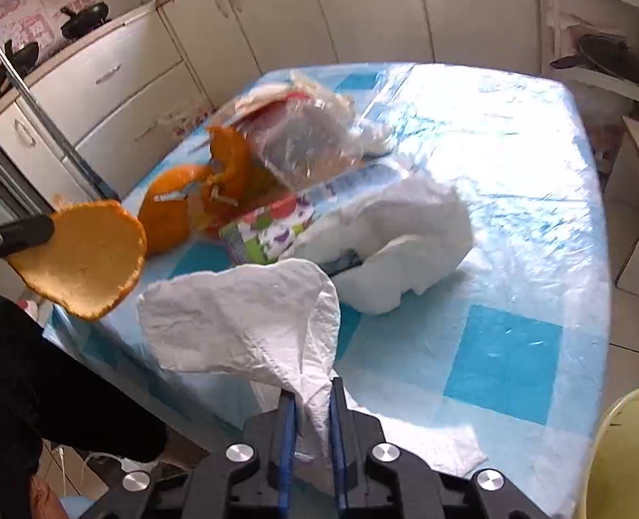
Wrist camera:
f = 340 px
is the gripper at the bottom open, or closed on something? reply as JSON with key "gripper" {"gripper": "closed"}
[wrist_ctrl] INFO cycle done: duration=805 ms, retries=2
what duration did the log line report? The log line reported a duration of 805 ms.
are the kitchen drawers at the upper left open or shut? They're shut
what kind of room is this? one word Kitchen
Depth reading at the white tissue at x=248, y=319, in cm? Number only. 12.1
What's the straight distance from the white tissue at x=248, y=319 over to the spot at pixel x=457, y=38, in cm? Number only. 115.1
